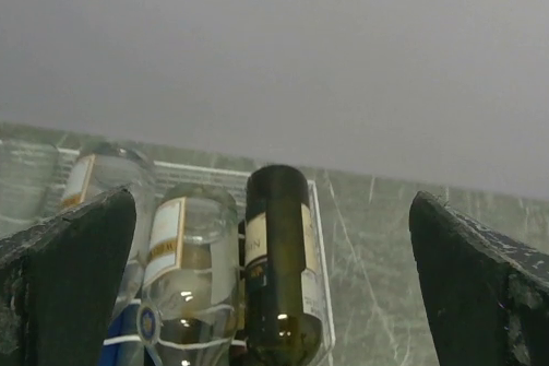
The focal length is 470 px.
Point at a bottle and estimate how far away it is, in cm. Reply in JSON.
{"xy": [279, 271], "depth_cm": 45.1}
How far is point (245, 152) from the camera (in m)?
0.791
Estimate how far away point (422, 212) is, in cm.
13.3
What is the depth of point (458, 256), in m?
0.104
